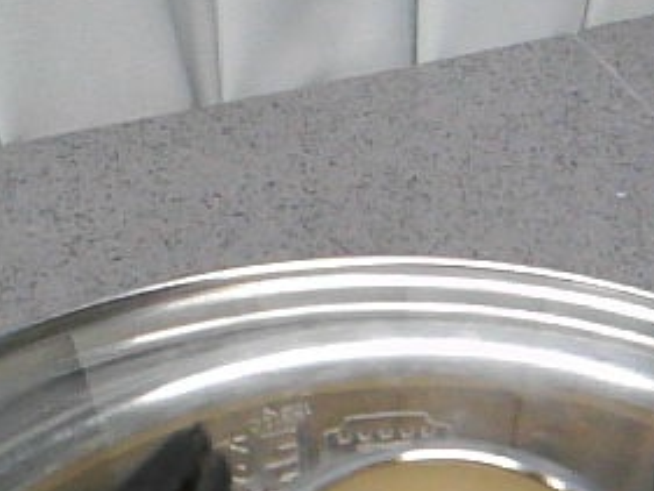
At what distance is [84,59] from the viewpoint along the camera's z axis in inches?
19.09

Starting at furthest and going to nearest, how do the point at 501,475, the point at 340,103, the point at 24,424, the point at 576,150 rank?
the point at 340,103 > the point at 576,150 > the point at 24,424 > the point at 501,475

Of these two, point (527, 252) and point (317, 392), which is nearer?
point (317, 392)

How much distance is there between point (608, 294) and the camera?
19.0 cm

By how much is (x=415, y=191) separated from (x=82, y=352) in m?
0.30

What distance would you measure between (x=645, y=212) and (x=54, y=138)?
25.0 centimetres

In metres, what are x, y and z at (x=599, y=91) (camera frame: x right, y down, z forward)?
(0.127, -0.072, 0.524)

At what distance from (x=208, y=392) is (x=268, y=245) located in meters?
0.26

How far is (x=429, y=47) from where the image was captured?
0.55 metres

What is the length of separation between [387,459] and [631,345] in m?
0.09

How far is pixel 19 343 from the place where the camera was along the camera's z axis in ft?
0.59

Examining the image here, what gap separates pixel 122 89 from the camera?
1.641 ft

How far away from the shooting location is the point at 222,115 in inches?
20.26

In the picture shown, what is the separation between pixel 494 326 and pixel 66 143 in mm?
342

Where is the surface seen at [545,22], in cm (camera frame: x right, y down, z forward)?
(10.8, -11.1, 55.9)

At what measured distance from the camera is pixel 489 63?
545mm

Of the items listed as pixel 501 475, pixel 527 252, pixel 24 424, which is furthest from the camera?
pixel 527 252

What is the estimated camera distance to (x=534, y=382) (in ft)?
0.62

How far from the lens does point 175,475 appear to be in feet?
0.35

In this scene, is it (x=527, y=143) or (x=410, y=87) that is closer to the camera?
(x=527, y=143)

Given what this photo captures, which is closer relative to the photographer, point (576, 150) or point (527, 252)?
point (527, 252)

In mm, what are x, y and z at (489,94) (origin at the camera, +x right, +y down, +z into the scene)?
(75, -70, 524)

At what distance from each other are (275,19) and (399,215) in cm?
11.3
